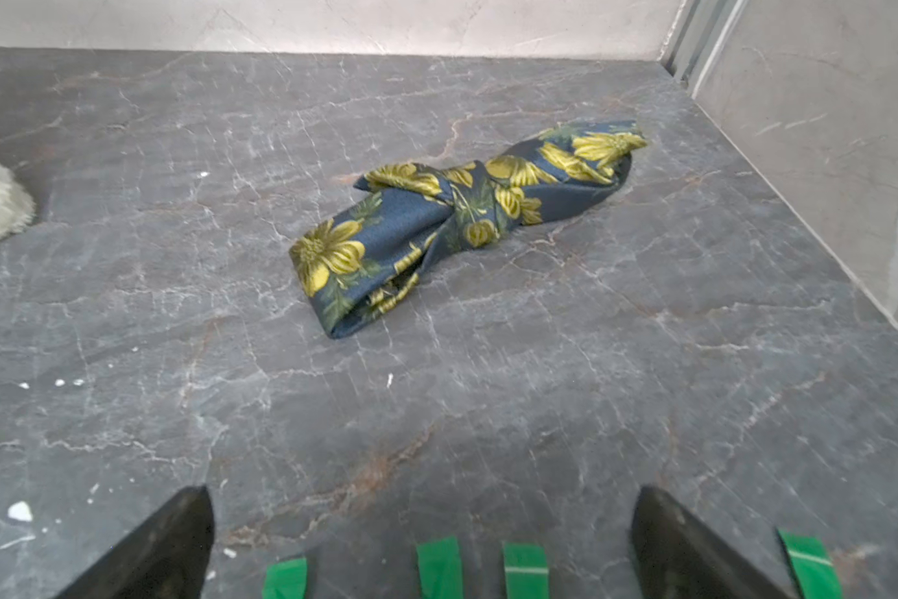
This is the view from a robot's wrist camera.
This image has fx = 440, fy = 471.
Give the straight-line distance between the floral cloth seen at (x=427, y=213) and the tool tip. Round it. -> about 0.14 metres
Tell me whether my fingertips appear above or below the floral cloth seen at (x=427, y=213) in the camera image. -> below
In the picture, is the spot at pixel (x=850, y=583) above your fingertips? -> no
